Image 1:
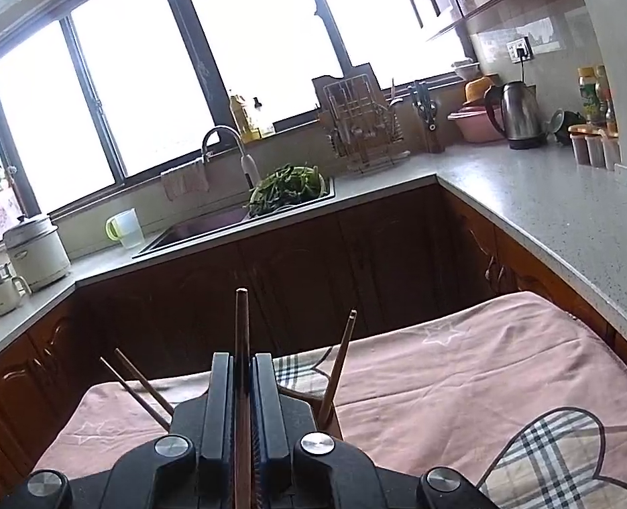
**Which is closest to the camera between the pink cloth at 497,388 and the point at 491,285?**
pink cloth at 497,388

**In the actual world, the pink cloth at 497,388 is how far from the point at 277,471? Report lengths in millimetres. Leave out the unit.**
436

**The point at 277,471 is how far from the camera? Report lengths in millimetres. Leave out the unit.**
74

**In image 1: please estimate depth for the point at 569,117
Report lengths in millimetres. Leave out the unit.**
1070

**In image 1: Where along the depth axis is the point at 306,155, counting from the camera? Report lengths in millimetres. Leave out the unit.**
1800

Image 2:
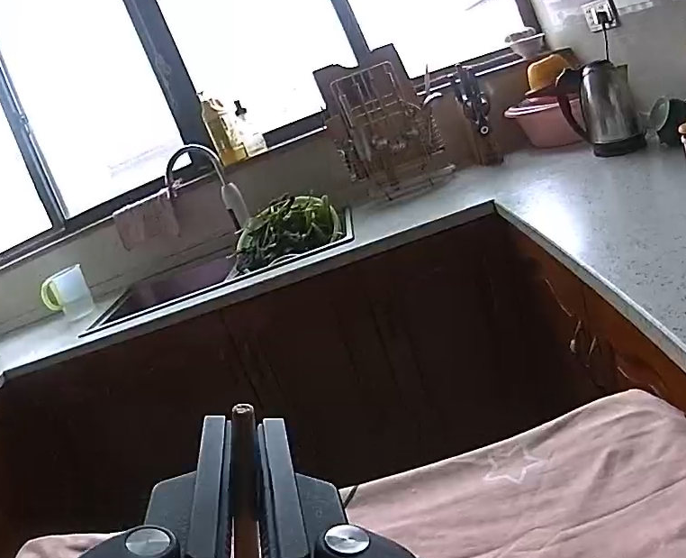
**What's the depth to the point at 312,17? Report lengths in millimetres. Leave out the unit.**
1813

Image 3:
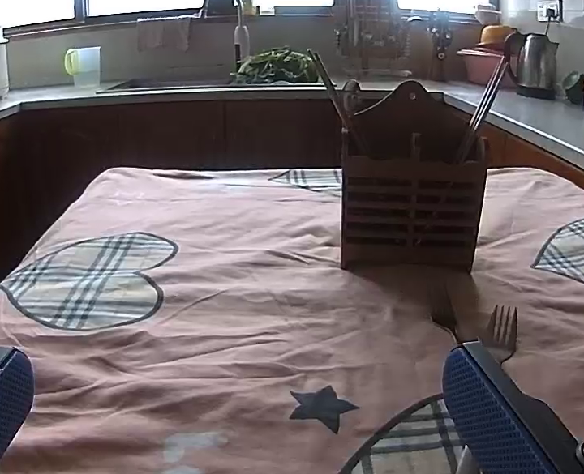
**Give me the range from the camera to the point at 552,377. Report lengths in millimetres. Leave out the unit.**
329

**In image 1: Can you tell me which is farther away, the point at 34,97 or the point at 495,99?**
point at 34,97

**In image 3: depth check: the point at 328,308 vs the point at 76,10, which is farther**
point at 76,10

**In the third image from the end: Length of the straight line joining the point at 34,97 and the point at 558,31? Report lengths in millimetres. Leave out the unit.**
2610

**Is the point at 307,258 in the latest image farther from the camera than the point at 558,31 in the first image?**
no

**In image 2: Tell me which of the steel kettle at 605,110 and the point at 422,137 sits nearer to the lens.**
steel kettle at 605,110

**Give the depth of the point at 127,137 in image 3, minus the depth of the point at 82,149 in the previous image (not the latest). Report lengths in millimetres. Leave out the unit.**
-406

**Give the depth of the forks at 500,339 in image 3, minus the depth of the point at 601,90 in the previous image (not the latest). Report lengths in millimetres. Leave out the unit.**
-798

